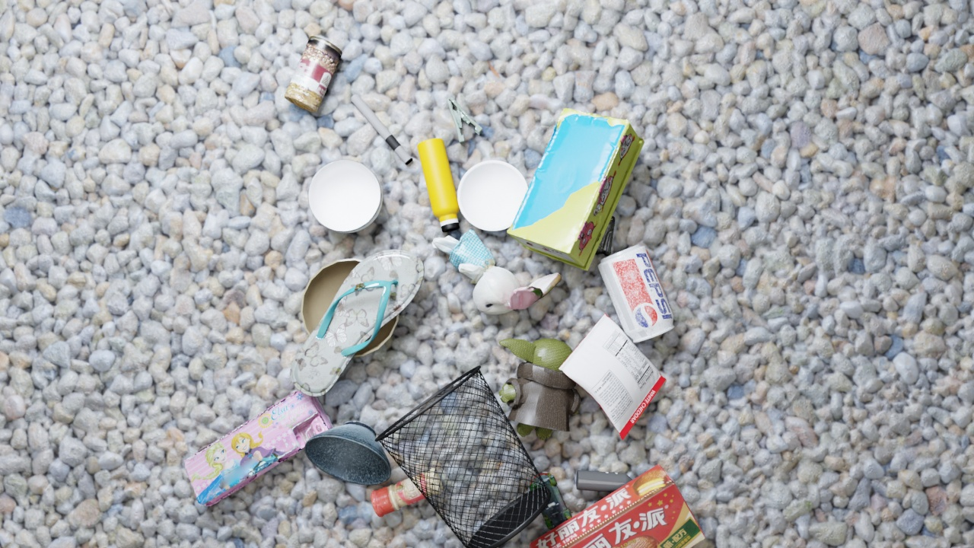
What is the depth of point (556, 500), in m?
1.056
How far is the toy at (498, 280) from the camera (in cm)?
107.2
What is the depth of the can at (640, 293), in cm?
106.7
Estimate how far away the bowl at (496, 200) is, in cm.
110.0
